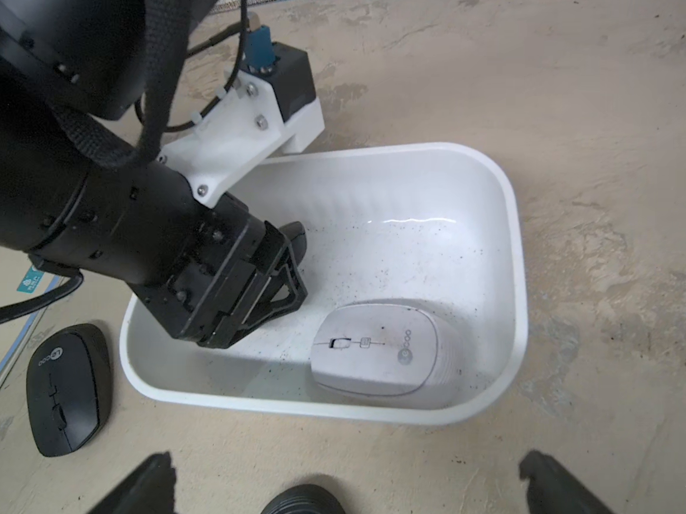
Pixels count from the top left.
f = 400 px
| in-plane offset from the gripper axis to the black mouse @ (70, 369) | left: 216 mm, down: 122 mm |
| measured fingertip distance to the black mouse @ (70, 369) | 302 mm |
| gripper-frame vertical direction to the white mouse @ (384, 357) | down |
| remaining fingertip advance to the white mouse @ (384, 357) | 127 mm |
